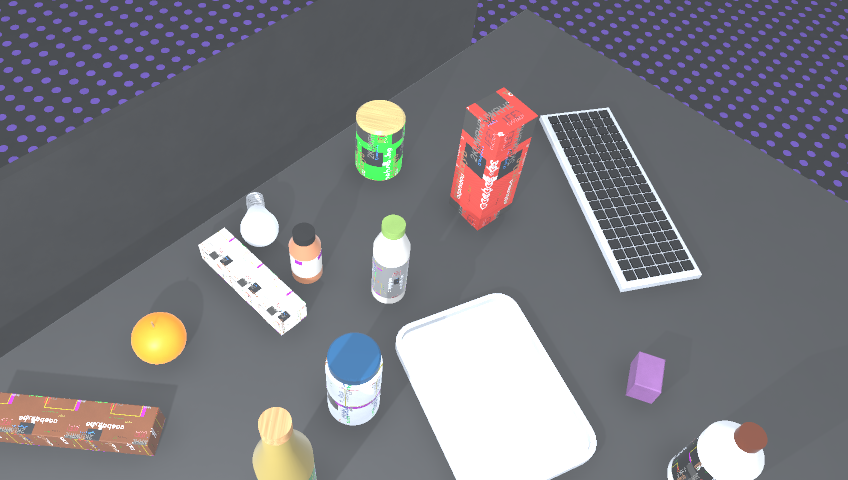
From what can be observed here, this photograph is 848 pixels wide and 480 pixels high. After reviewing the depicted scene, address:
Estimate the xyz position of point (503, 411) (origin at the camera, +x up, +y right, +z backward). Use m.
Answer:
(-0.220, 0.102, -0.887)

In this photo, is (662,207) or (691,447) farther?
(662,207)

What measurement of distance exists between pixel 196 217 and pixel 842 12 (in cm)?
254.1

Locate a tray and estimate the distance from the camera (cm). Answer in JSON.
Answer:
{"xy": [493, 393], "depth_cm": 90.0}

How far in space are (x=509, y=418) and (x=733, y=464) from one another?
26.3 centimetres

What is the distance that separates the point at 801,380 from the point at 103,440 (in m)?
0.901

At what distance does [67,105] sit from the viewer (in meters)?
1.985

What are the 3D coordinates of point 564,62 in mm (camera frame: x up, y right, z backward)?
(335, 265, -1307)

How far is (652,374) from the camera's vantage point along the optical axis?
896 millimetres

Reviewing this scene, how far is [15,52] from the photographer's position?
82.41 inches

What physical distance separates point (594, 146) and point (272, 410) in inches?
29.61

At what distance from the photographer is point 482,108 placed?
3.013 ft

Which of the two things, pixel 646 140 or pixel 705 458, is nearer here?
pixel 705 458

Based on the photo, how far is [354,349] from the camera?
2.548 feet

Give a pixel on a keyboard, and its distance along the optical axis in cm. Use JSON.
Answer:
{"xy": [618, 200], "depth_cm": 109.4}

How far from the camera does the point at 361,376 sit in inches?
29.86

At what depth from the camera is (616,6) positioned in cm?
249.6

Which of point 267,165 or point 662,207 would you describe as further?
point 267,165

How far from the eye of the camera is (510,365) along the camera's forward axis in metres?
0.926
